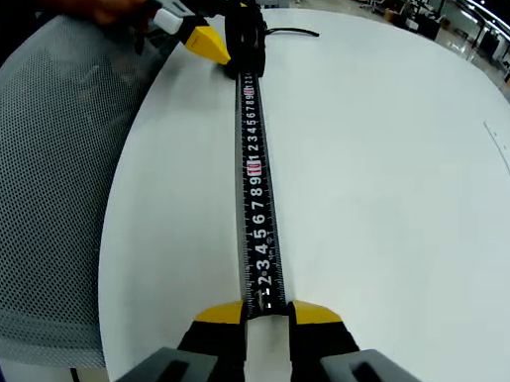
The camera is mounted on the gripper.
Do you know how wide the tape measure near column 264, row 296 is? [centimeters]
2.3

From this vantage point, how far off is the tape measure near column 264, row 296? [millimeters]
112

